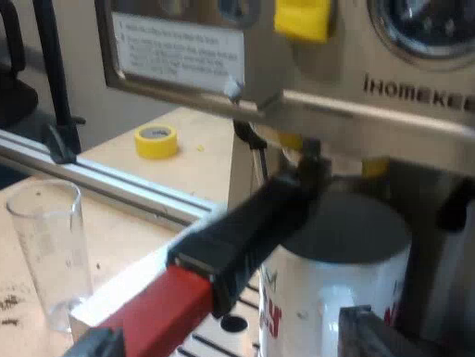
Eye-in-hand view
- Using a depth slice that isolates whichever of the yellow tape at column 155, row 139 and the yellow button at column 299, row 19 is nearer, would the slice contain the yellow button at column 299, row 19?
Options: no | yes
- yes
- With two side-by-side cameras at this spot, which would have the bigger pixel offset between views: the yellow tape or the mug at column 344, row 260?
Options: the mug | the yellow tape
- the mug
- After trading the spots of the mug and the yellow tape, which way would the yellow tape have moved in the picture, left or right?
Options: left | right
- right
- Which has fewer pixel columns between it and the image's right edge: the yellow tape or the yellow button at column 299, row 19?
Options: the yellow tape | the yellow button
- the yellow button
